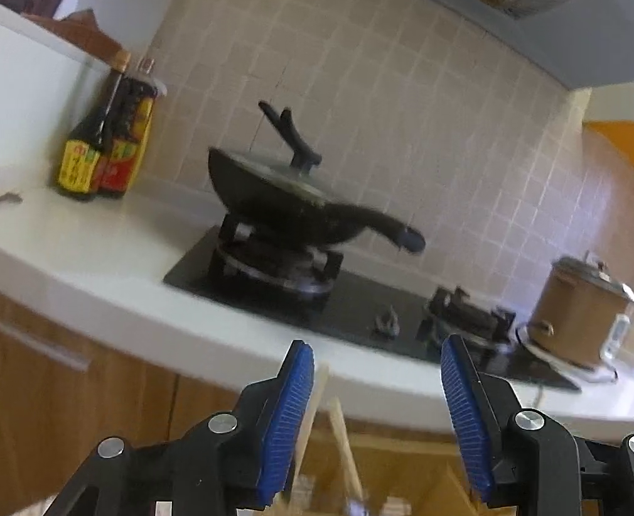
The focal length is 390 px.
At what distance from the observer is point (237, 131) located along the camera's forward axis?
34.82 inches

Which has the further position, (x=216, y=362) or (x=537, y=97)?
(x=537, y=97)

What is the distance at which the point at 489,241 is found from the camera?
1.020 meters

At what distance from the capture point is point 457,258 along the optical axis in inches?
40.19

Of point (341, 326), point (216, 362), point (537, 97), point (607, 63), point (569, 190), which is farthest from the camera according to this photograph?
point (569, 190)

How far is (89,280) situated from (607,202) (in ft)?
4.633

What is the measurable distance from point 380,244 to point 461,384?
35.67 inches

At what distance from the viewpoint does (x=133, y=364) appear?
1.243ft

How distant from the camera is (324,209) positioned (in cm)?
52.2

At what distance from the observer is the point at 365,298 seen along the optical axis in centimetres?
70.4

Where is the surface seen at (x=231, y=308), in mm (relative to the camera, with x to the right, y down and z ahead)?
(-103, 60, 451)

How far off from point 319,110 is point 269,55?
0.190m

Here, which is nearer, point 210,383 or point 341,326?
point 210,383

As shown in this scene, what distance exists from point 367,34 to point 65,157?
74.4 cm

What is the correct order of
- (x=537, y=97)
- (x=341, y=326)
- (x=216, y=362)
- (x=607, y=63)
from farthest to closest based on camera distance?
(x=537, y=97), (x=607, y=63), (x=341, y=326), (x=216, y=362)

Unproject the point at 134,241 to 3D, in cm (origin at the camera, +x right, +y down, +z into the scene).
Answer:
(-28.0, -2.5, 54.3)

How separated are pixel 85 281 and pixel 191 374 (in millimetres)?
150

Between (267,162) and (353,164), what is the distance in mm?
403

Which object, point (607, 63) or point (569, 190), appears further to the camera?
point (569, 190)

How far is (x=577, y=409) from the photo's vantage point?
0.485 meters

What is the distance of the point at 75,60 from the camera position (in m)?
0.527

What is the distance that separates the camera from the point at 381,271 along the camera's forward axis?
0.992 meters

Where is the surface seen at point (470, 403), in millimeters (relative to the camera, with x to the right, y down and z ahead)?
(36, 35, 82)
